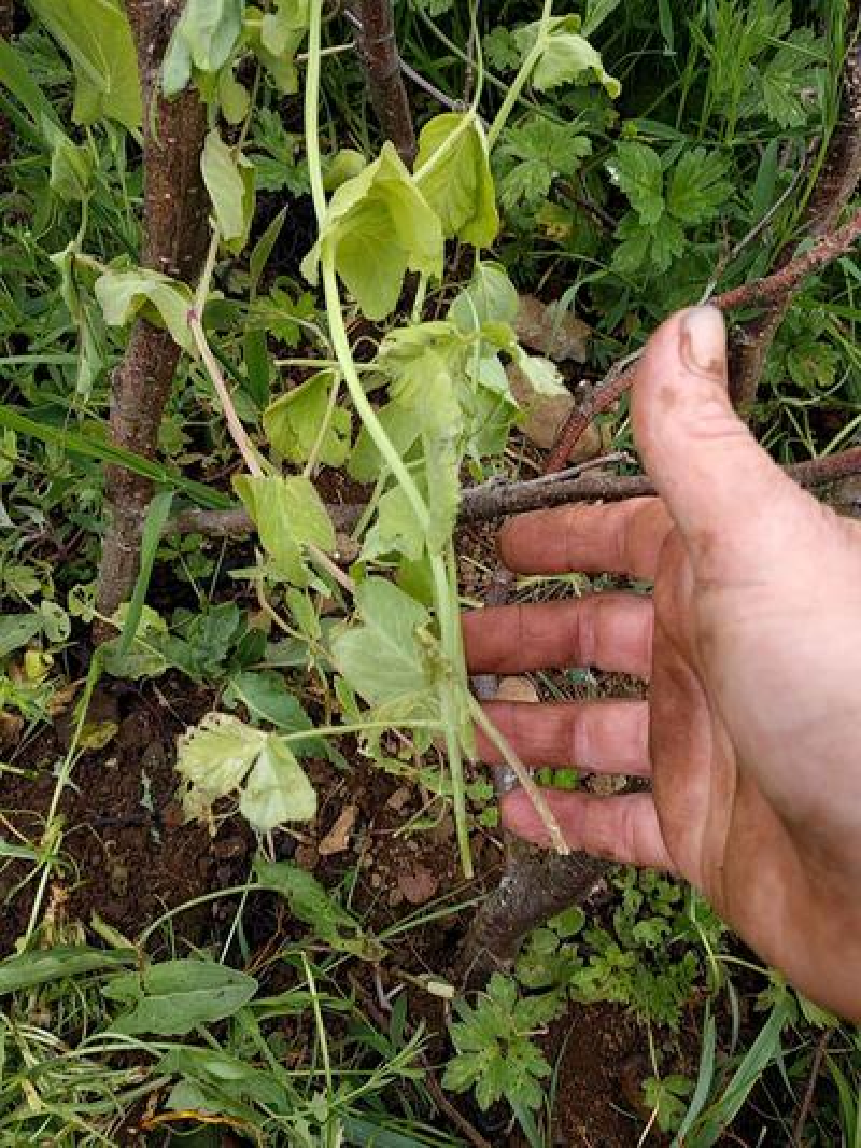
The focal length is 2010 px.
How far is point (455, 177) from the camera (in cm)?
57.7
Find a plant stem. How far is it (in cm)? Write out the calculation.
Position in the image: (521, 778)
Opposite edges: (470, 694), (569, 854)
Size in the image = sqrt((569 - 470)^2 + (854 - 694)^2) = 188 px
True size ≈ 5.4 cm
Distance = focal length * true size / size in the image = 2010 * 5.4 / 188 = 57.7 cm
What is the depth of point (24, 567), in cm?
85.3
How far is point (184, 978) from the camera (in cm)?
76.2
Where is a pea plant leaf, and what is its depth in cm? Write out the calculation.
Position in the image: (377, 235)
Opposite edges: (362, 311), (397, 154)
Size in the image = sqrt((397 - 362)^2 + (311 - 154)^2) = 161 px
True size ≈ 4.4 cm
Distance = focal length * true size / size in the image = 2010 * 4.4 / 161 = 54.9 cm
